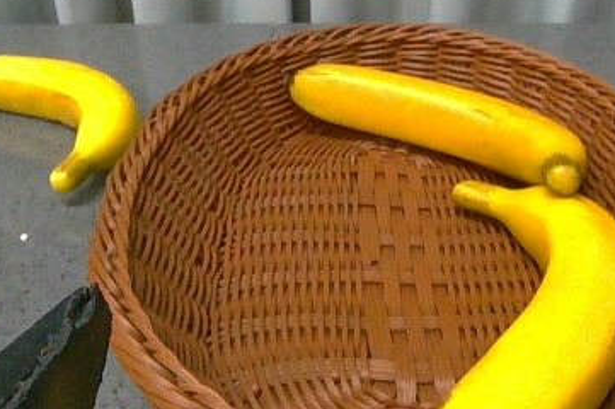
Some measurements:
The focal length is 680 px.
Quick check: the long banana at (471, 125) wider than 91 millimeters?
=> No
What length does the long banana at (471, 125) have (millimeters)?
=> About 175 millimeters
